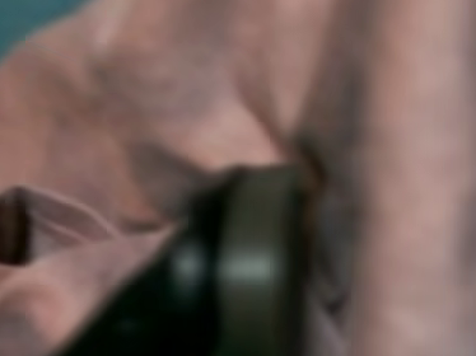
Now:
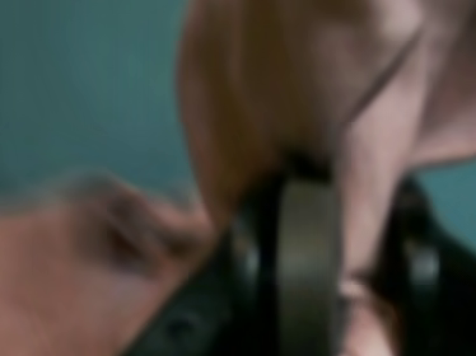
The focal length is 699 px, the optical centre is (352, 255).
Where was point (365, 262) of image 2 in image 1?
moved
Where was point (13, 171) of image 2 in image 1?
out of view
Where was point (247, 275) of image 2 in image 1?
on the gripper
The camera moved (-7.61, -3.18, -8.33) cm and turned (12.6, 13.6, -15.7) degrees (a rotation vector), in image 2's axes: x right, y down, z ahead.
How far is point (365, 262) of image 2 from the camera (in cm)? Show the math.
Same point in image 1: it moved, so can't triangulate
Estimated depth ≈ 9.8 cm
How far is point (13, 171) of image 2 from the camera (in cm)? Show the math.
Same point in image 1: out of view, so can't triangulate
Estimated depth ≈ 30.3 cm
